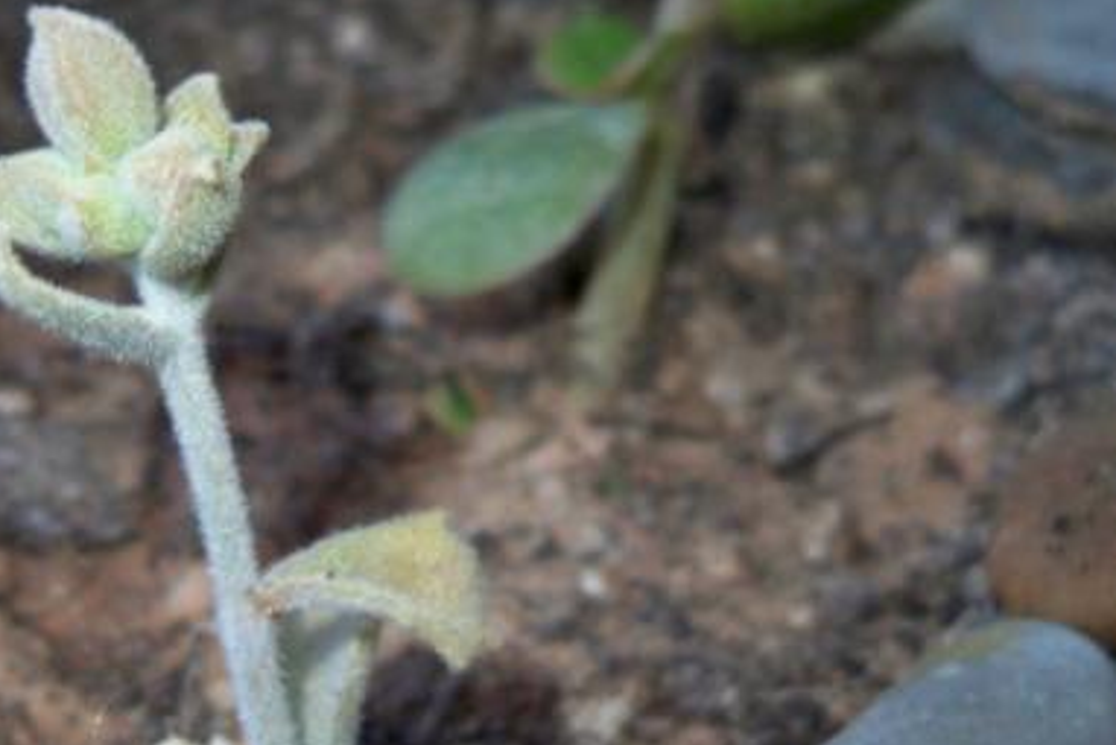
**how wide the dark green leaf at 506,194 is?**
Probably around 2.0 centimetres.

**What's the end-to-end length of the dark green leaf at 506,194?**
4.0 centimetres, roughly.

